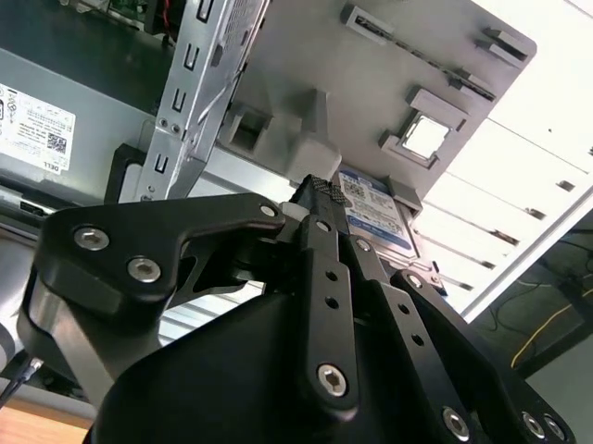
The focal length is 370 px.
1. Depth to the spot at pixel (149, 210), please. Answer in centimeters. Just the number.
8.8
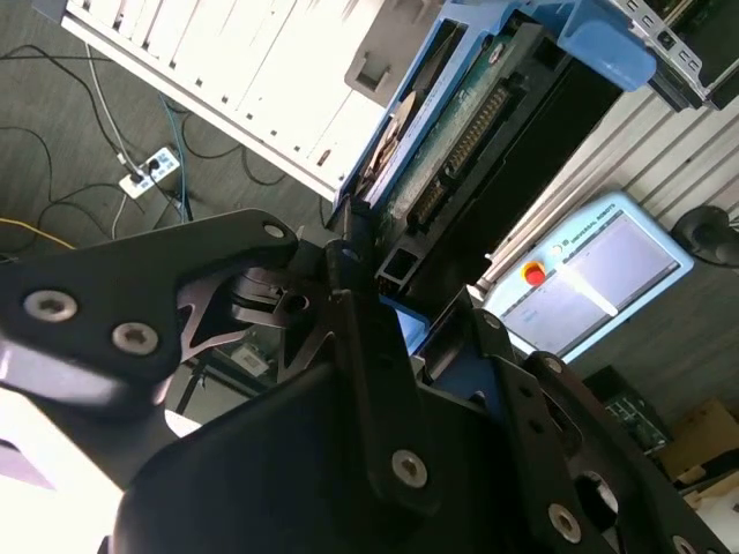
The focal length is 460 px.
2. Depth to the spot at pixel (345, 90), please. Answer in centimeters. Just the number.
63.6
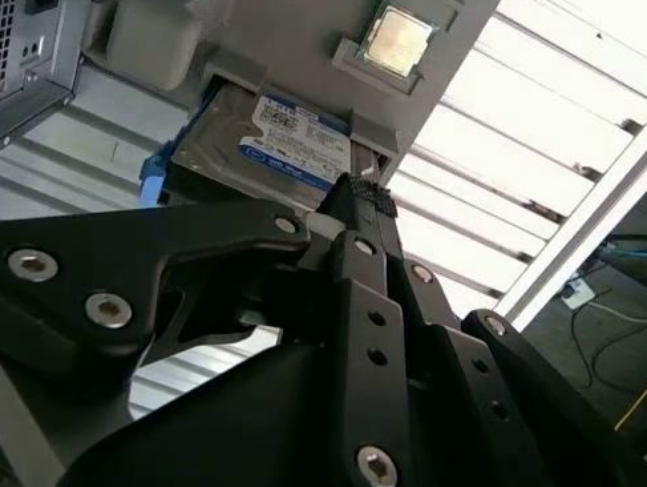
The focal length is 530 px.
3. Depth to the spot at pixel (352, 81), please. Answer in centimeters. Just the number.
33.7
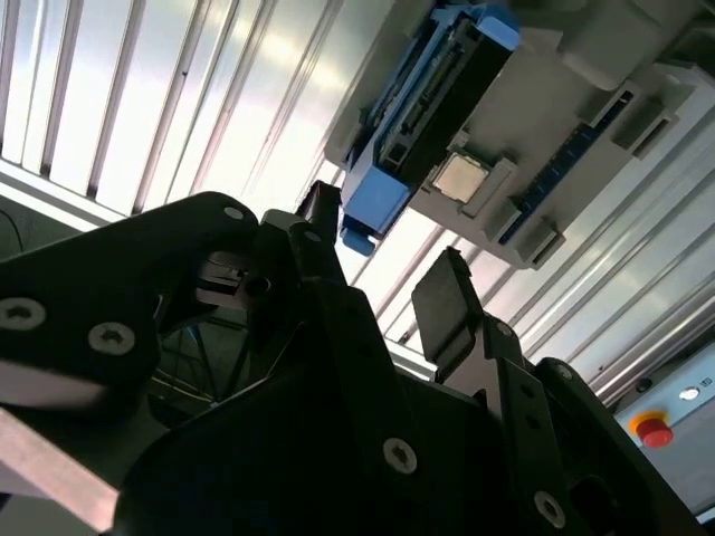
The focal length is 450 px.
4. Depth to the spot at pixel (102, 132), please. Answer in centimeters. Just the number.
35.5
